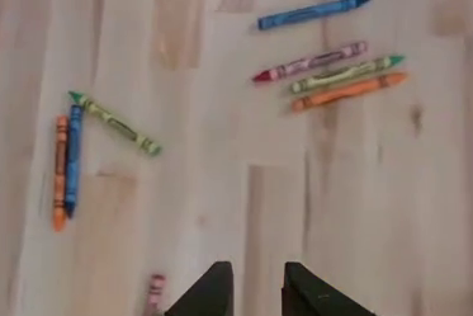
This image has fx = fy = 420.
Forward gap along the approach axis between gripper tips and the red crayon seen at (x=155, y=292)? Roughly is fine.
~17 centimetres
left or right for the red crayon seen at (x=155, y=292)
Left
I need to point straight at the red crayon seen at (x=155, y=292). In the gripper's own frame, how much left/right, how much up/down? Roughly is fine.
Left: 6 centimetres; down: 11 centimetres
